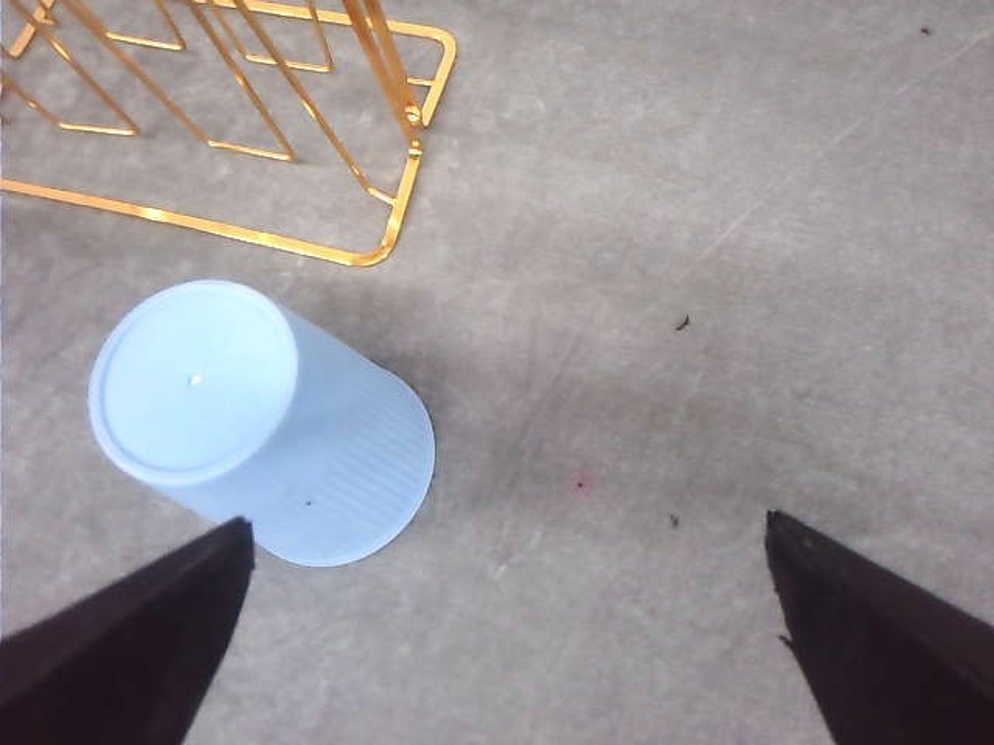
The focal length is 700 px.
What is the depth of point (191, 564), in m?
0.097
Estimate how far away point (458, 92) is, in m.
0.338
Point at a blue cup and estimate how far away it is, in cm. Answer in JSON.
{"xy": [229, 404], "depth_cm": 18.0}
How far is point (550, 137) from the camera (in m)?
0.325
